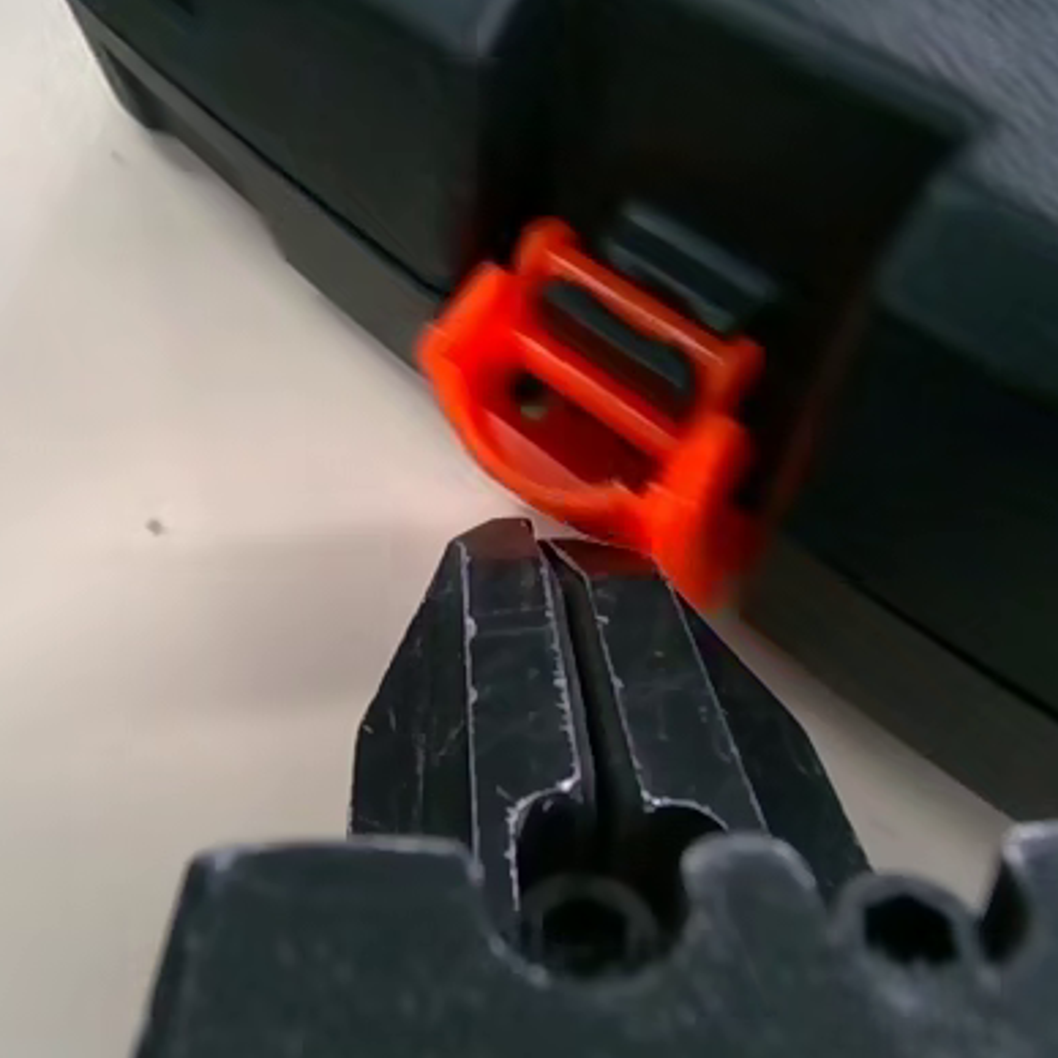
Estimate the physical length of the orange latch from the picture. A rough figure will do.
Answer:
3 cm.
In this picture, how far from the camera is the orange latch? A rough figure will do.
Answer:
10 cm.
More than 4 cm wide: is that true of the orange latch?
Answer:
No.
